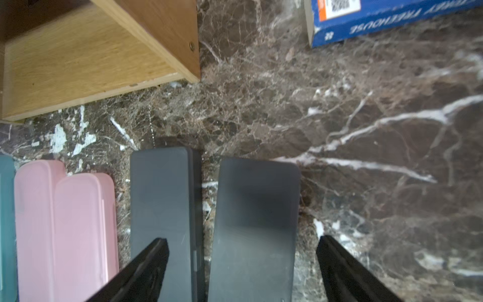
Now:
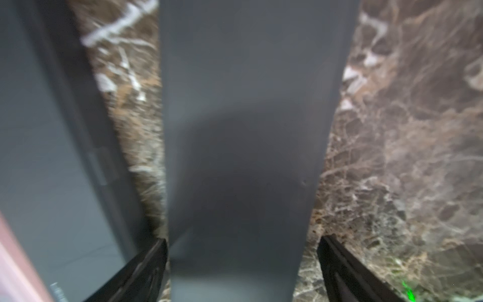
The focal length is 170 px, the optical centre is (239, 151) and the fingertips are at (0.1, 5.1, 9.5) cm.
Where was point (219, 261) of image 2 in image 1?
out of view
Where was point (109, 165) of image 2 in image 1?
[199, 257]
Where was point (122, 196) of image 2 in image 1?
[199, 278]
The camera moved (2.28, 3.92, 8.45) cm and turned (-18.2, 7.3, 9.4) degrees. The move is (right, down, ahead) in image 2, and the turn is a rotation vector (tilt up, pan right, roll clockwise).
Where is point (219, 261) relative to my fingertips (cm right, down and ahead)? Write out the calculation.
In image 1: out of view, so can't triangulate
Estimated depth ≈ 11.2 cm
Right of the camera ≈ -1.3 cm
Down from the camera ≈ 6.8 cm
From the fingertips = (right, down, depth) - fingertips = (-1.3, 6.8, 11.2) - (0.1, 5.1, 9.5) = (-1.4, 1.7, 1.7) cm
Would the fingertips close on that exact spot? no
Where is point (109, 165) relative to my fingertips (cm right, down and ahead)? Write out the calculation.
In image 1: (199, 257)
Lens distortion: small
Without the rotation = (199, 257) rotated by (18.2, -7.3, -9.4) degrees = (194, 201)
Parallax in x = 194 - 109 = 85 px
Pixels from centre = 194 - 239 = -45 px
Depth = (focal length · move right - pixels from centre · move ahead) / parallax = (170 · 2.28 - (-45) · 8.45) / 85 = (387.6 - (-380.25)) / 85 = 767.85 / 85 = 9.0 cm
Right of the camera = (x - centre x) · depth / focal length = (109 - 239) · 9.0 / 170 = -6.9 cm
Down from the camera = (y - centre y) · depth / focal length = (165 - 151) · 9.0 / 170 = 0.7 cm
From the fingertips = (right, down, depth) - fingertips = (-6.9, 0.7, 9.0) - (0.1, 5.1, 9.5) = (-7.0, -4.4, -0.5) cm
Would the fingertips close on that exact spot? no
